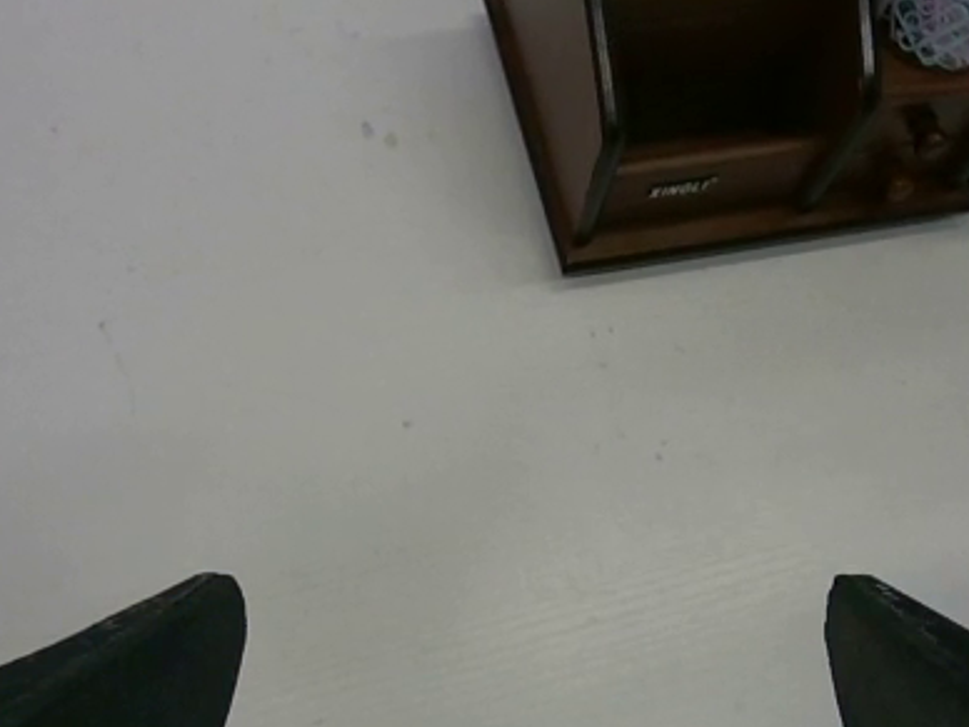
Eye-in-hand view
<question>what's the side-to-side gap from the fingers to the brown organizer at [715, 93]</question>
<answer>With respect to the gripper tips, the lateral displacement of the brown organizer at [715, 93] is 0.066 meters to the right.</answer>
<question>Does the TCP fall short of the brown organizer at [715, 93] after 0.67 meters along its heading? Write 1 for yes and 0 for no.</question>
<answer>0</answer>
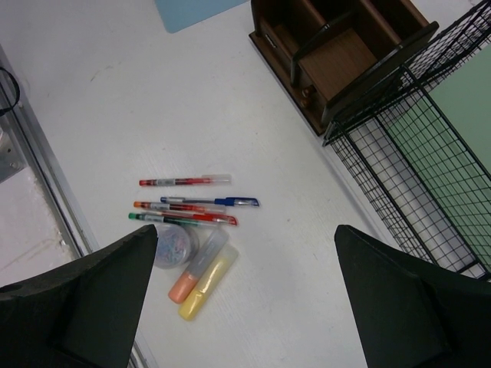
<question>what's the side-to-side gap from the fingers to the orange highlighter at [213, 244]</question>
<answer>With respect to the gripper tips, the lateral displacement of the orange highlighter at [213, 244] is 0.048 meters to the left.</answer>
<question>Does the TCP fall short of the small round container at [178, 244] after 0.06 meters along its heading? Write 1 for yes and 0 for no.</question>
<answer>1</answer>
